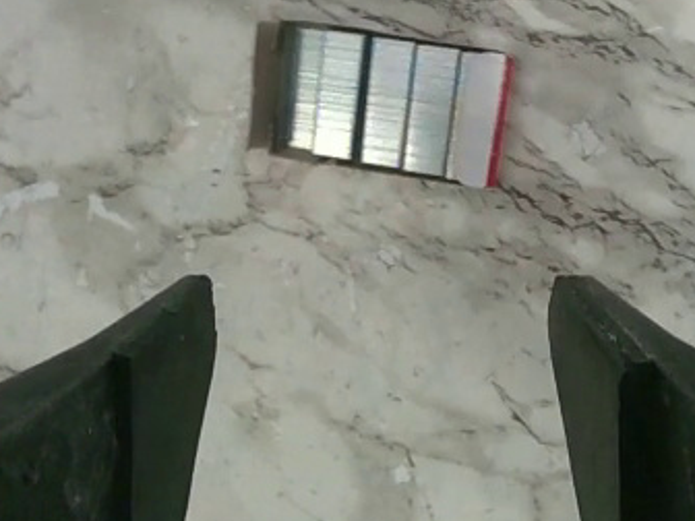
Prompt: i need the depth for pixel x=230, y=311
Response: about 27.2 cm

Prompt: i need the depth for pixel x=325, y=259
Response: about 25.7 cm

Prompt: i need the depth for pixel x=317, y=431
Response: about 27.5 cm

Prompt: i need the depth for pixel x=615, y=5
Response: about 21.1 cm

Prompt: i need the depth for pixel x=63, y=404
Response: about 9.2 cm

